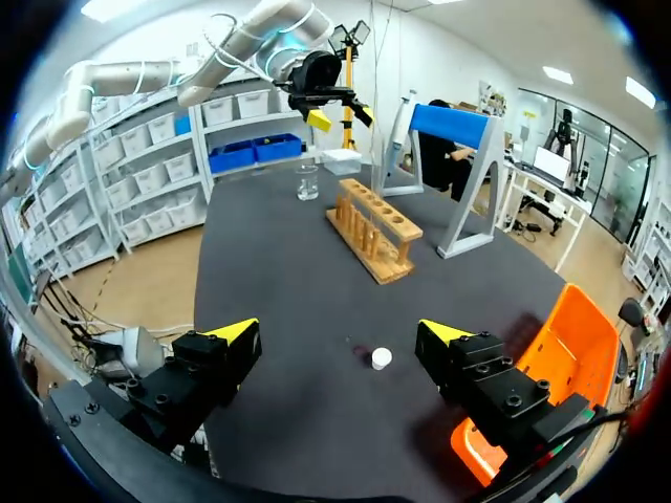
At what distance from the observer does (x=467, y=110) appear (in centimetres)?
257.3

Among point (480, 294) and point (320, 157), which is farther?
point (320, 157)

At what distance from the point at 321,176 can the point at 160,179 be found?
1.81 meters

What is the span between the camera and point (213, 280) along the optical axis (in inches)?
13.66

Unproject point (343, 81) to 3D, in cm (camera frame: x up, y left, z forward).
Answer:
(185.4, -3.9, 201.9)

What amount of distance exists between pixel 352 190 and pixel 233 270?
277mm

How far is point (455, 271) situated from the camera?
35.8cm

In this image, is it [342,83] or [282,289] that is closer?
[282,289]

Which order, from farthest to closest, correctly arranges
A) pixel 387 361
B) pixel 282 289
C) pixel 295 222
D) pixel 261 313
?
pixel 295 222, pixel 282 289, pixel 261 313, pixel 387 361

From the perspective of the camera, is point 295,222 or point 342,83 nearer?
point 295,222

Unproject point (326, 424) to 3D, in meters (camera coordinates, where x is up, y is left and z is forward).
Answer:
(-0.190, 0.014, 0.175)

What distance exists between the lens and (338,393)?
0.678ft

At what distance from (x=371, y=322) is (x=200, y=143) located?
77.21 inches

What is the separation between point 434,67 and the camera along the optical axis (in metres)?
2.33

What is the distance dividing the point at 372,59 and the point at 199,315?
2984 millimetres

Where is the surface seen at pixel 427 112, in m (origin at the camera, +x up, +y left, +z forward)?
(0.297, -0.197, 0.407)

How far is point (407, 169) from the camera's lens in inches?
97.52

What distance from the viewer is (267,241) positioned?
1.453ft

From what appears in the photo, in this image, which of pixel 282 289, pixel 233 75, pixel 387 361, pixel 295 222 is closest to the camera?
pixel 387 361

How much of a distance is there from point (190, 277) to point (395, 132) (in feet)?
5.40

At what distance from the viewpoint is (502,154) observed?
29.1 cm

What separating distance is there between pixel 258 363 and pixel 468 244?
426 millimetres

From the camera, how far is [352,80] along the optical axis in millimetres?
2068
